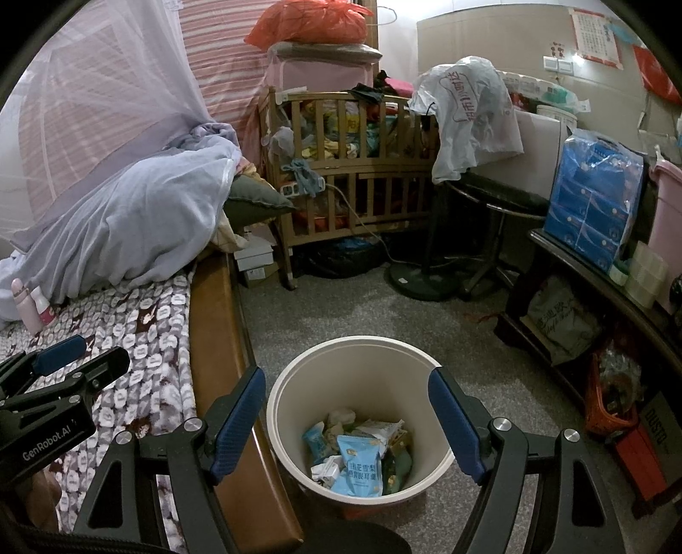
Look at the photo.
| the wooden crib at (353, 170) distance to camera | 101 cm |
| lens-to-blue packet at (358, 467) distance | 34 cm |
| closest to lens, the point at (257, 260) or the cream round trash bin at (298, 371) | the cream round trash bin at (298, 371) |
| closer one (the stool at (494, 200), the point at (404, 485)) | the point at (404, 485) |
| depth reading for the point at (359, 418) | 49 cm |
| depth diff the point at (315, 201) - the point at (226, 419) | 97 cm |
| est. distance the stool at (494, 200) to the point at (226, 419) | 100 cm |
